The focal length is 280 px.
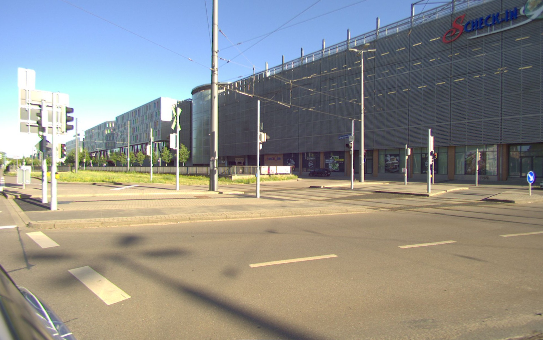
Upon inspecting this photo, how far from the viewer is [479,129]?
3574cm

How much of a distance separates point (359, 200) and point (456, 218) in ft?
12.0

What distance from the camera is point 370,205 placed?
30.3 ft

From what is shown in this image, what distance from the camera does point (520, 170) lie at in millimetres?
34746

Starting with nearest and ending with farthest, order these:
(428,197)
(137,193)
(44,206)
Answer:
(44,206), (137,193), (428,197)

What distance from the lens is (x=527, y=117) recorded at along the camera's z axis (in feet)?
106

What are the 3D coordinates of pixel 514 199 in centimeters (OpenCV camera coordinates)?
(1094, 128, 1247)

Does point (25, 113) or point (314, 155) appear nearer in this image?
point (25, 113)

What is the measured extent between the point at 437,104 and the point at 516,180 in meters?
12.8

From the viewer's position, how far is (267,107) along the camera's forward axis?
216ft

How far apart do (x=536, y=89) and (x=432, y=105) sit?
35.0 feet

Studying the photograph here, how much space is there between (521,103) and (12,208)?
4487 cm

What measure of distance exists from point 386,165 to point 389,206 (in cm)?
3875

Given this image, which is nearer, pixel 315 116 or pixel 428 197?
pixel 428 197

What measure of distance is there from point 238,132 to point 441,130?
45.9 metres

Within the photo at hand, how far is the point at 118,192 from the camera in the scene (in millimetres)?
10166

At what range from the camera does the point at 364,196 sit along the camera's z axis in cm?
1251

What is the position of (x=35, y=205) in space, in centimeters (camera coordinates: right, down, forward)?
(-575, 88, 700)

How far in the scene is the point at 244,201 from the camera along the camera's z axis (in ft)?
29.9

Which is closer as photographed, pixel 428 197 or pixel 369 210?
pixel 369 210

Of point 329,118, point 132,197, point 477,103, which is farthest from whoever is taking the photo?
point 329,118

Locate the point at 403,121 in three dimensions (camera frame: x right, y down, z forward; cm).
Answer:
(2055, -693, 4245)

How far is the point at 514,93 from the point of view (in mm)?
33110
